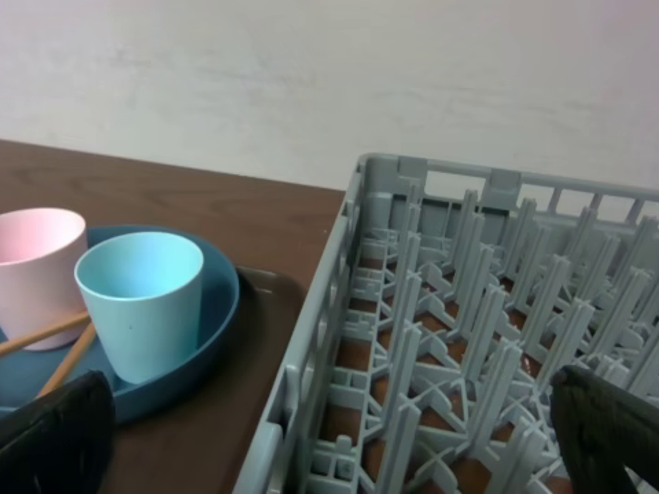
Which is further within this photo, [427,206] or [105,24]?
[105,24]

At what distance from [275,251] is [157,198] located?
7.77 inches

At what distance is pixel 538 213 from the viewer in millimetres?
472

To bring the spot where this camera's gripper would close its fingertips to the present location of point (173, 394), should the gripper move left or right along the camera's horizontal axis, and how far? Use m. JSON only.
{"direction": "left", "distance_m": 0.095}

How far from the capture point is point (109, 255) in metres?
0.291

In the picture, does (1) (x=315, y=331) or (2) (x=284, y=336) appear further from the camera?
(2) (x=284, y=336)

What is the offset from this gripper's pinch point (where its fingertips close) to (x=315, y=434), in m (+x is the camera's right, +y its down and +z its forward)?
(-0.007, 0.075, 0.165)

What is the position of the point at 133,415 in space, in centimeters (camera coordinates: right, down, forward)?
(-11.6, 10.0, 26.1)

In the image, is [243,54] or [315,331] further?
[243,54]

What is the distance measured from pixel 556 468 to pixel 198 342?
0.249m

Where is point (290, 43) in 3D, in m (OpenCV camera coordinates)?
(-0.049, -0.256, 0.556)

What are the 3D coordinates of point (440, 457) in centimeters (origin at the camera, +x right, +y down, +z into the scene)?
(6.4, 12.2, 25.7)

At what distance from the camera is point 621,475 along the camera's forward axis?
7.7cm

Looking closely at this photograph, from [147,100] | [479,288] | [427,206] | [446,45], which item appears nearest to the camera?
[479,288]

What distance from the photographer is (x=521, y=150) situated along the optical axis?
1.853 feet

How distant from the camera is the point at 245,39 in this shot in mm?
565

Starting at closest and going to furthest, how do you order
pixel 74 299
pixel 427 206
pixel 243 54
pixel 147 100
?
pixel 74 299 < pixel 427 206 < pixel 243 54 < pixel 147 100

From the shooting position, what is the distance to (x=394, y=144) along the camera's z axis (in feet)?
1.940

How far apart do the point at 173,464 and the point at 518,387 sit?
9.16 inches

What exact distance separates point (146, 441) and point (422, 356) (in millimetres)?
200

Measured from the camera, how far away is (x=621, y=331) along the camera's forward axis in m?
0.341

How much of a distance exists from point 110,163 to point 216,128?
0.567ft

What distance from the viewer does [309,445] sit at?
0.795 feet

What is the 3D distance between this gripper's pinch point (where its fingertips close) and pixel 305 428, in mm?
151

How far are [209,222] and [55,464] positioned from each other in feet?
1.495

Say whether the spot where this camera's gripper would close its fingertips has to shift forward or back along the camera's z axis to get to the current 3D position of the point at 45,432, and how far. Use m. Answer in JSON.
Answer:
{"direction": "back", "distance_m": 0.022}

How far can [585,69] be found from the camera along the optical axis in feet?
1.677
